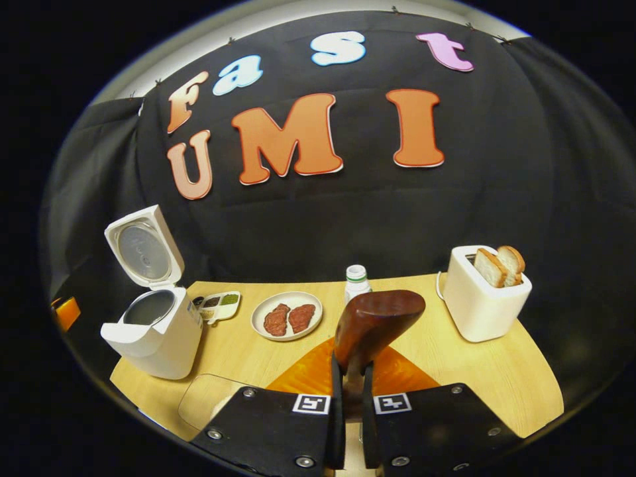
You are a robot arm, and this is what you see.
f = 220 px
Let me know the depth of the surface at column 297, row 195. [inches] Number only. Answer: 25.1
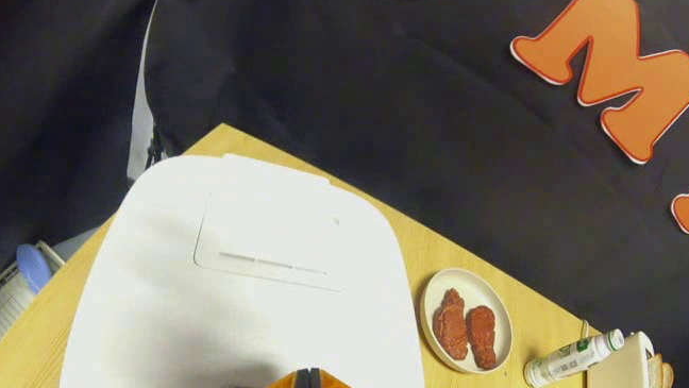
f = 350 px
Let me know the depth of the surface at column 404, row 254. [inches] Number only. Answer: 22.9
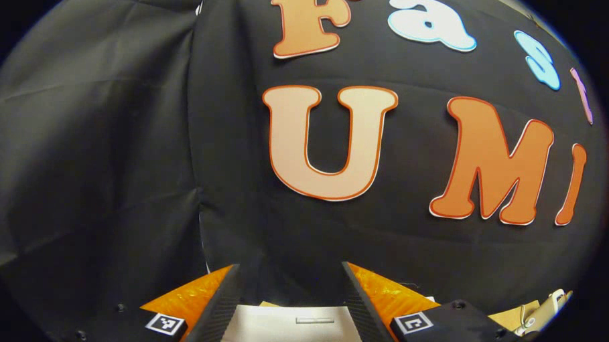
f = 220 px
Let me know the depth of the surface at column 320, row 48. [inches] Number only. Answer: 18.0
